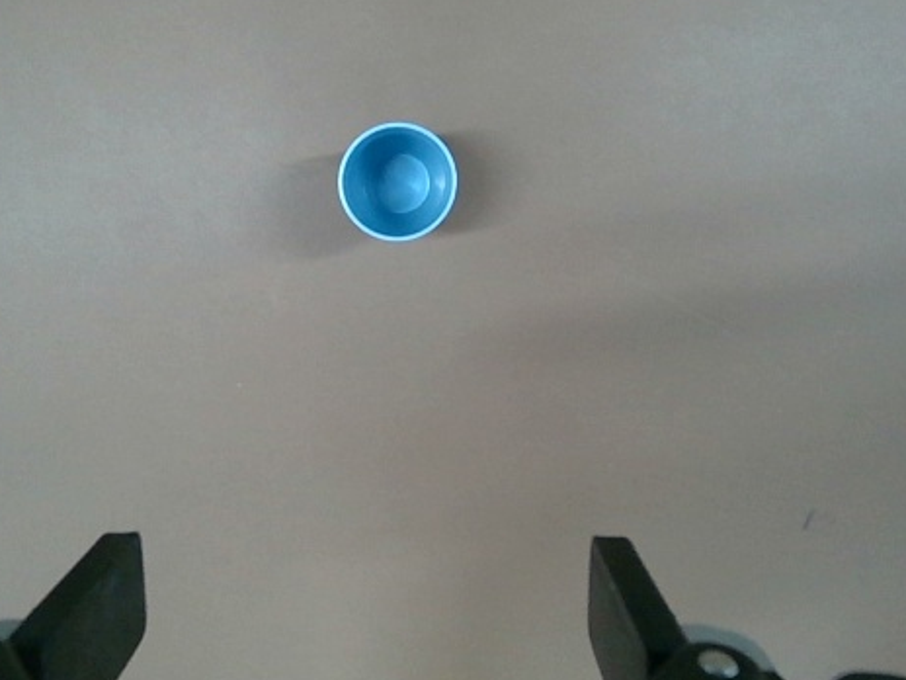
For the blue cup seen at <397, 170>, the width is 8.5 cm.
